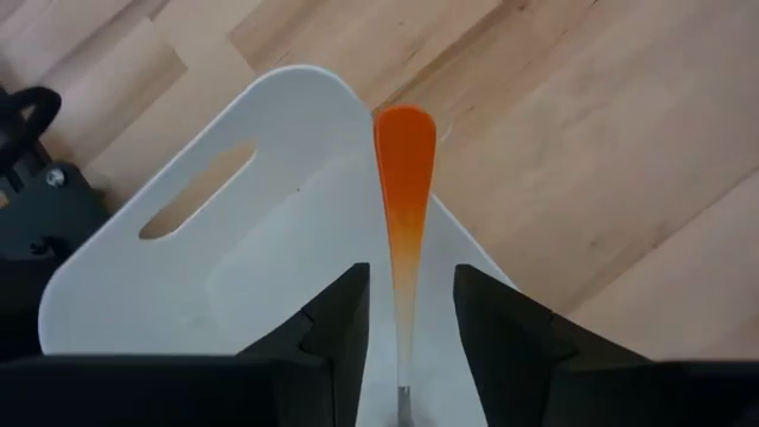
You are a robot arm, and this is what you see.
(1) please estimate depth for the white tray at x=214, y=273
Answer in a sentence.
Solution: In this image, the depth of the white tray at x=214, y=273 is roughly 21.0 centimetres.
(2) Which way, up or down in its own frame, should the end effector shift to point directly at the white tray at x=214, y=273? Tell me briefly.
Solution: Go down.
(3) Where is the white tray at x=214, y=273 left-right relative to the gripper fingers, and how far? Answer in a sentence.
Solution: The horizontal offset in the image from the tool tip to the white tray at x=214, y=273 is 10.2 centimetres to the left.
